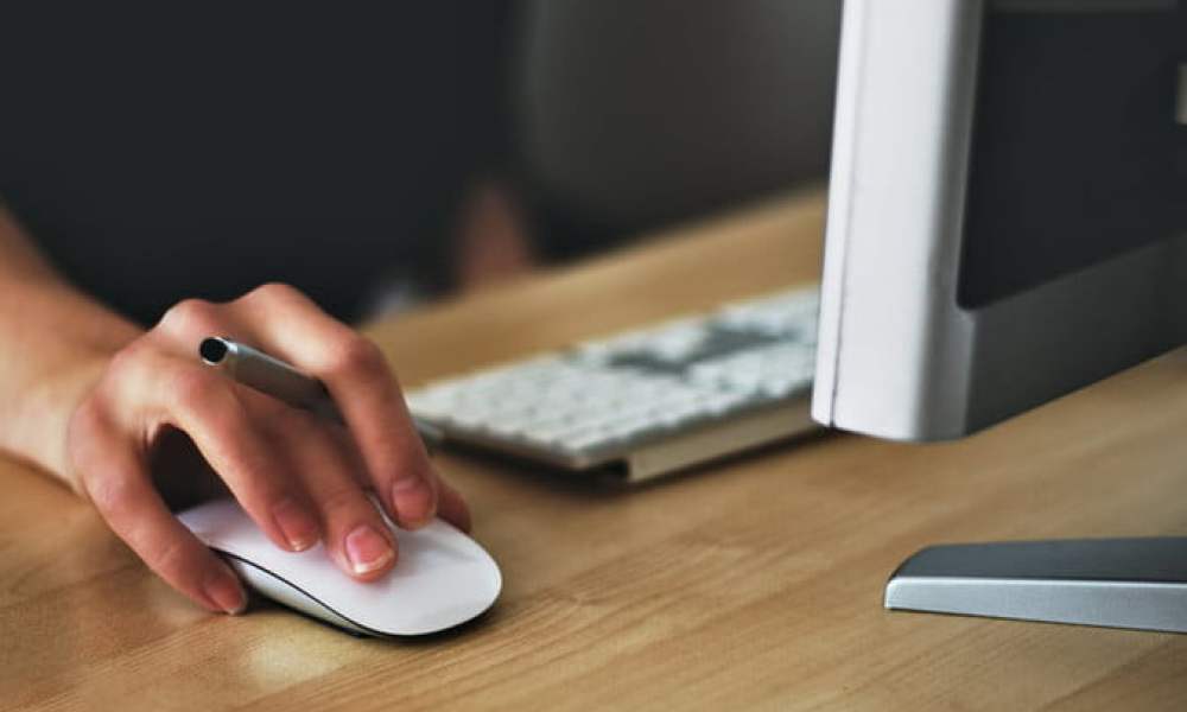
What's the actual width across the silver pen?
The physical width of the silver pen comes out to 0.011 metres.

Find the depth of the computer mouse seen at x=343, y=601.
The depth of the computer mouse seen at x=343, y=601 is 0.814 metres.

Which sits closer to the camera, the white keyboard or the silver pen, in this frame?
Comparing the white keyboard with the silver pen, the nearer to the camera is the silver pen.

